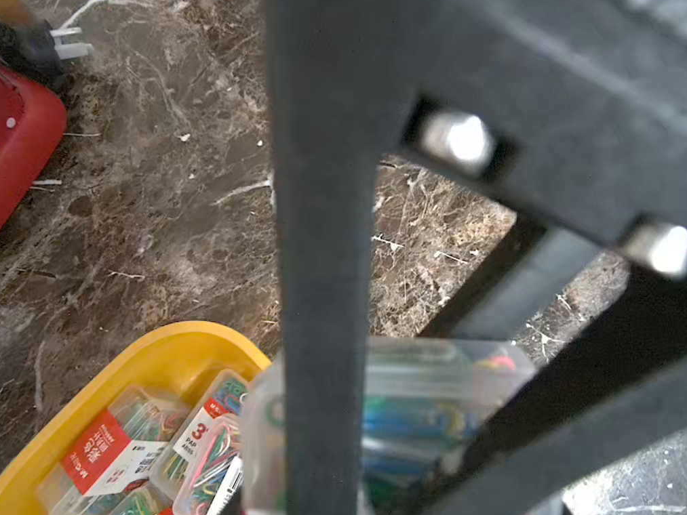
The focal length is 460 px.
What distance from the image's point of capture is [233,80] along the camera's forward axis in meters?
0.370

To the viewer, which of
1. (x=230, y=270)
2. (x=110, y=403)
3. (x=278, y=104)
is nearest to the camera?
(x=278, y=104)

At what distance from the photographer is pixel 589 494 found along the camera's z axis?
279 millimetres

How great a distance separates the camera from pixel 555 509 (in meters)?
0.068

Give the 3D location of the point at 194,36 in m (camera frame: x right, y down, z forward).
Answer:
(-0.120, -0.170, 0.383)

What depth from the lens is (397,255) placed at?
326 mm

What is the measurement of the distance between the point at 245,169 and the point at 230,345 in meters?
0.140

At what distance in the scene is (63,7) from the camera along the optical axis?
0.398 m

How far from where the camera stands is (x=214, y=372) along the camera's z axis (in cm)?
30.7

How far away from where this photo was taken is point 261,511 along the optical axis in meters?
0.075

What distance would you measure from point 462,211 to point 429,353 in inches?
10.31

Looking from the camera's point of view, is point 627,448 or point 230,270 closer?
point 627,448

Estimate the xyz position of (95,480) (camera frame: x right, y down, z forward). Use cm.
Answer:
(-12.4, 10.5, 24.9)

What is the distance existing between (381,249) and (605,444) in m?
0.280

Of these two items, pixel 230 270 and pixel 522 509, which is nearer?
pixel 522 509

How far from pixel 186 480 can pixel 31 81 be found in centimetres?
28.0

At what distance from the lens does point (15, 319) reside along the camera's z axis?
0.332m

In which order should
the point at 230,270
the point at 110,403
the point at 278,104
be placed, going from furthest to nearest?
the point at 230,270
the point at 110,403
the point at 278,104

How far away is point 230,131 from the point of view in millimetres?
359

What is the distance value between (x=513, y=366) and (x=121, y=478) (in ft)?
0.842

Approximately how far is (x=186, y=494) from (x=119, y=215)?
190mm

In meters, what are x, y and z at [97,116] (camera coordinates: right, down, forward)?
(-0.186, -0.102, 0.369)

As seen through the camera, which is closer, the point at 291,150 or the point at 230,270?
the point at 291,150
